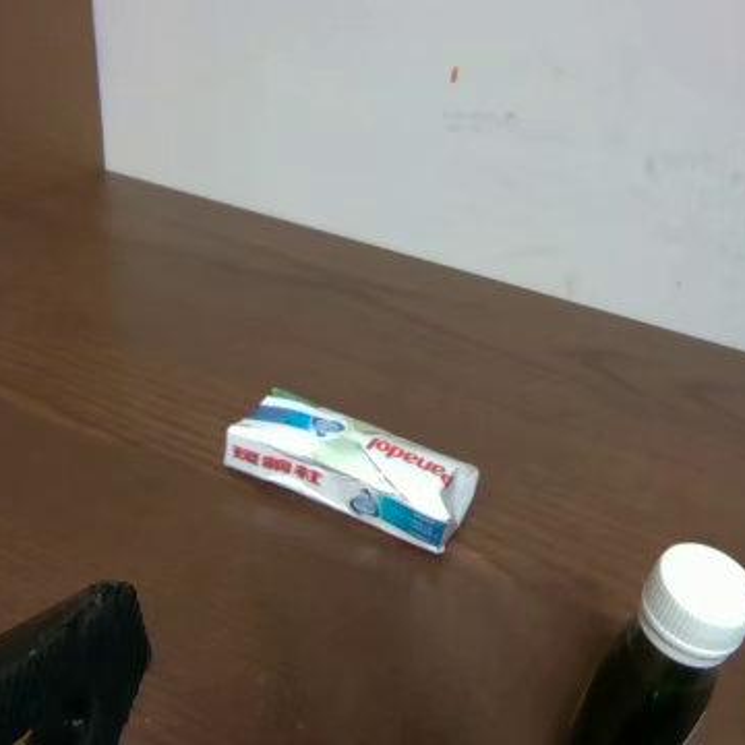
Which should a helper touch first if told to work through the objects from left to right in this photo, the packet near (352,468) or the white cap near (675,652)? Answer in JSON. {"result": "the packet"}
Splitting the photo into two halves along a vertical line through the gripper, is the packet near (352,468) found in the right or left part? Answer in JSON. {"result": "left"}
Viewing this photo on a small screen that starts at the top and scrolls down, which of the white cap near (675,652) or the packet near (352,468) comes into view last? Answer in JSON. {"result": "the white cap"}
